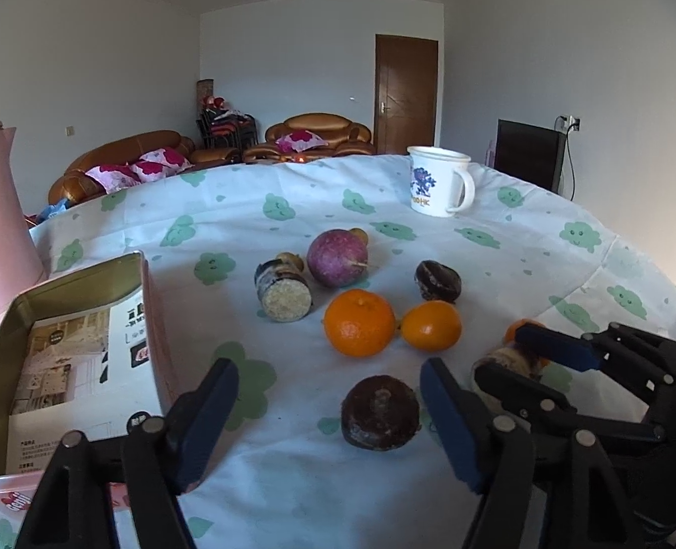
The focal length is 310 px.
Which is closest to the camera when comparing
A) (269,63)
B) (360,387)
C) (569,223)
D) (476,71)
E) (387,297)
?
(360,387)

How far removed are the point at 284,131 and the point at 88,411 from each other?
397.4 centimetres

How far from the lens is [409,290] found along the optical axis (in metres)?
0.267

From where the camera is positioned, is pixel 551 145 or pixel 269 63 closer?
pixel 551 145

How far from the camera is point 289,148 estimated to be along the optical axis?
128.88 inches

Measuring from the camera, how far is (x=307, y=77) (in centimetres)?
360.6

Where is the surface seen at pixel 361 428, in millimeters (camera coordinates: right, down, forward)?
(11, 73, 131)

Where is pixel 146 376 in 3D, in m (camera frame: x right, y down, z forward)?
(-0.127, 0.067, 0.166)

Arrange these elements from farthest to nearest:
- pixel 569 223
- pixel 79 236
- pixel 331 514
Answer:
pixel 569 223 → pixel 79 236 → pixel 331 514

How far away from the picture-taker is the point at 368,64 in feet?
11.425

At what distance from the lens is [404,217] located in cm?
42.8

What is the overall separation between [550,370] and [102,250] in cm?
50.5

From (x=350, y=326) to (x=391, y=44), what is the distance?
14.918ft

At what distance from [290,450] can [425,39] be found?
4.737m

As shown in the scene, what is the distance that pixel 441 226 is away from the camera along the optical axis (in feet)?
1.326

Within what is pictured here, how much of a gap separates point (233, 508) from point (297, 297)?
14.8 cm

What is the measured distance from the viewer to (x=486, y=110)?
93.12 inches

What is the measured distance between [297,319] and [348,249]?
0.228ft

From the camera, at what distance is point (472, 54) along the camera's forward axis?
2.407 metres

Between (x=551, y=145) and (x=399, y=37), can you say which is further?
(x=399, y=37)

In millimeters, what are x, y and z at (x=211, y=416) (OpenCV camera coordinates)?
(-38, 43, 81)

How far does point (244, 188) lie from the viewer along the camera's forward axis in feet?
1.409

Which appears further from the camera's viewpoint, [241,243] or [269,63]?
[269,63]
